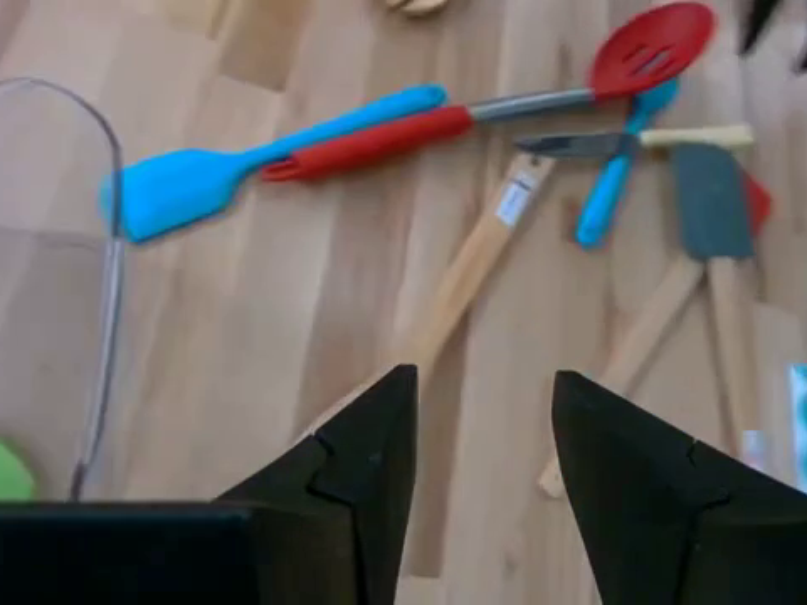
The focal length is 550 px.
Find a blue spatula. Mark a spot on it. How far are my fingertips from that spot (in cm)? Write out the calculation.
Where the fingertips would meet: pixel (488, 403), depth ≈ 11.0 cm
Blue spatula: pixel (259, 155), depth ≈ 30.2 cm
Ahead = object depth − fingertip depth = 30.2 − 11.0 = 19.2 cm
Right of the fingertips ≈ -10.9 cm
Down from the fingertips ≈ -10.4 cm
Distance = √(ahead² + right² + down²) = √(19.2² + (-10.9)² + (-10.4)²) = 24.4 cm
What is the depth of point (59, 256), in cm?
26.1
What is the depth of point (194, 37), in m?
0.316
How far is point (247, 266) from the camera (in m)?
0.290
